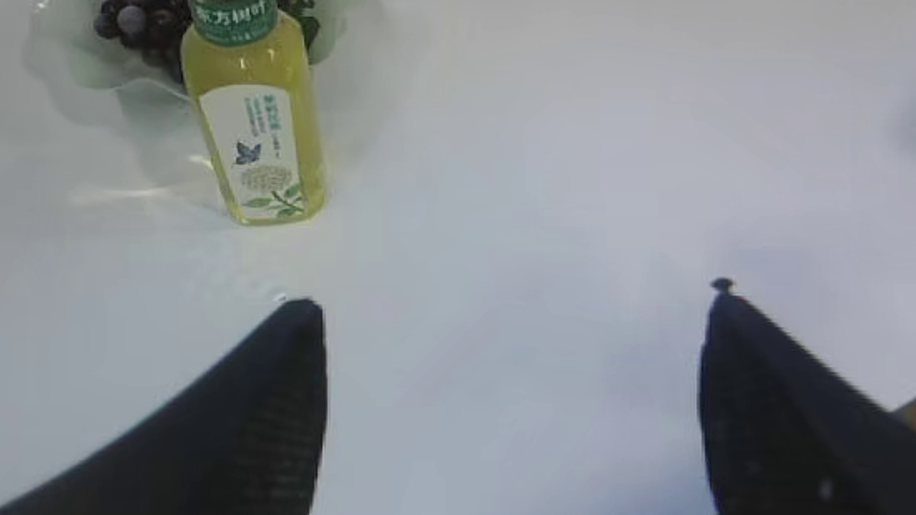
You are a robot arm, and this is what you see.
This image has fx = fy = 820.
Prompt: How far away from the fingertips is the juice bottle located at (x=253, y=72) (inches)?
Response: 13.0 inches.

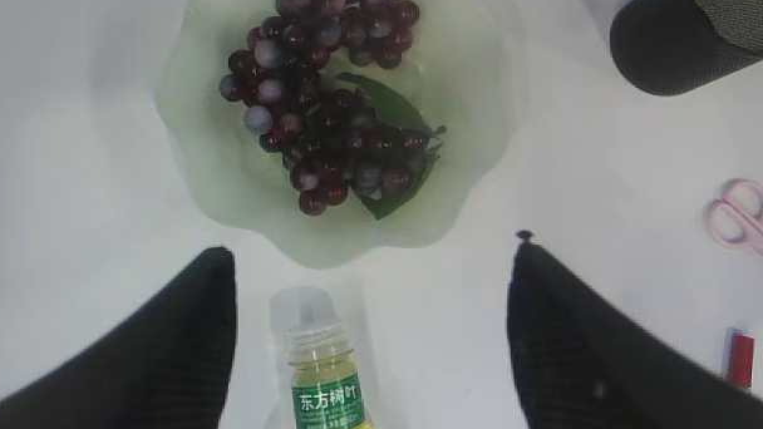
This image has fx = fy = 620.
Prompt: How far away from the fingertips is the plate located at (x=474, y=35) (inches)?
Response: 12.3 inches.

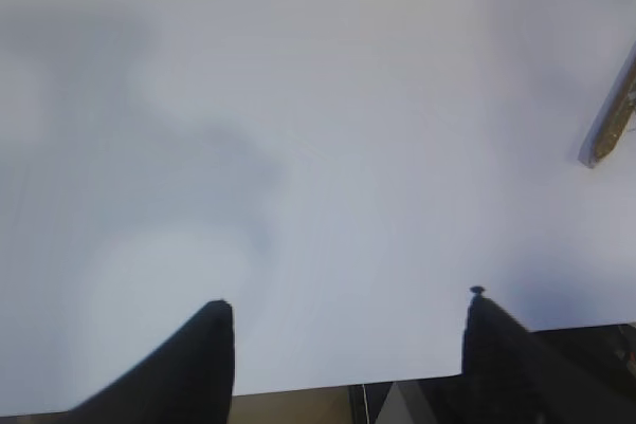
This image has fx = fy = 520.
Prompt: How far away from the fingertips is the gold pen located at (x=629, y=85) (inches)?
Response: 12.7 inches.

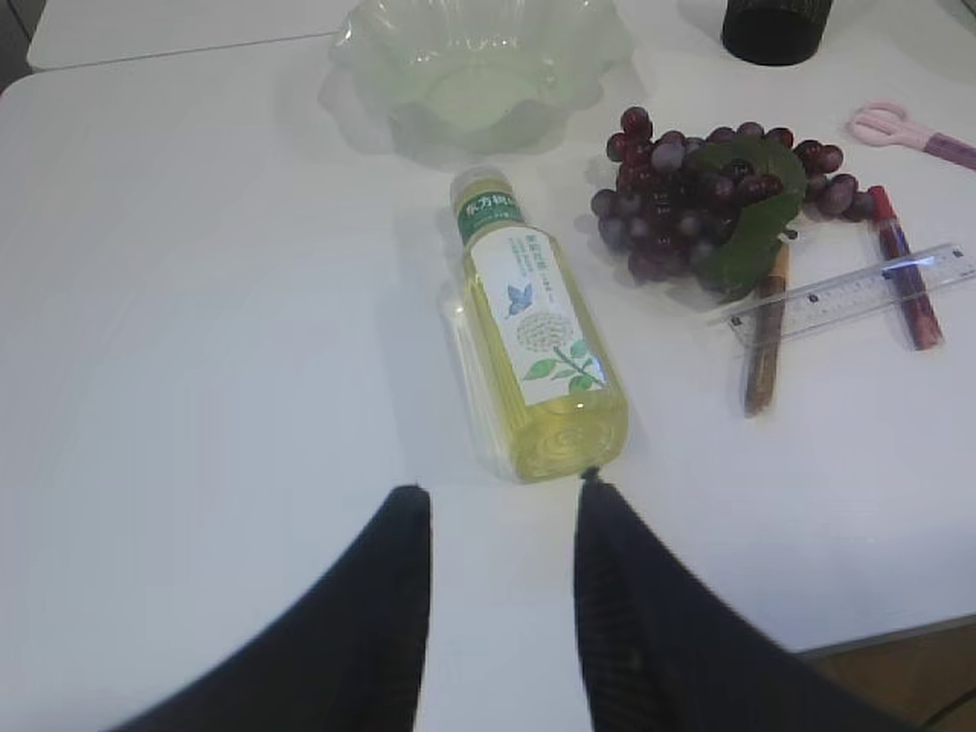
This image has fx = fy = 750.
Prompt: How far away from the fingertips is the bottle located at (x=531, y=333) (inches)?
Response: 10.1 inches.

